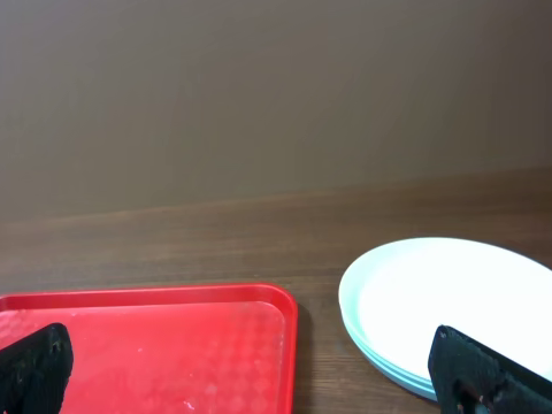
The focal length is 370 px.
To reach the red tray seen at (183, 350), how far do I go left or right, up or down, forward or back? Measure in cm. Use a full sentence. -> The TCP reaches the red tray seen at (183, 350) after a tool-frame translation of 6.4 centimetres to the left, 19.5 centimetres down and 18.7 centimetres forward.
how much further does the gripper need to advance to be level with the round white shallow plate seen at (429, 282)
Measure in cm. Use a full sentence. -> Moving straight along its axis, the tool tip reaches the level of the round white shallow plate seen at (429, 282) after 22.7 centimetres.
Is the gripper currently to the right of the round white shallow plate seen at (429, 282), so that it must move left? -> No
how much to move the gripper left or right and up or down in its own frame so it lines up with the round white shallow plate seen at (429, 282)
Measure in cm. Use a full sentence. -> To line the gripper up with the round white shallow plate seen at (429, 282) in its own frame, it should move 17.2 centimetres to the right and 14.6 centimetres down.
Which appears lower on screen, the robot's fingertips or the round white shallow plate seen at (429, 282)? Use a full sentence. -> In the picture, the robot's fingertips appear lower than the round white shallow plate seen at (429, 282).
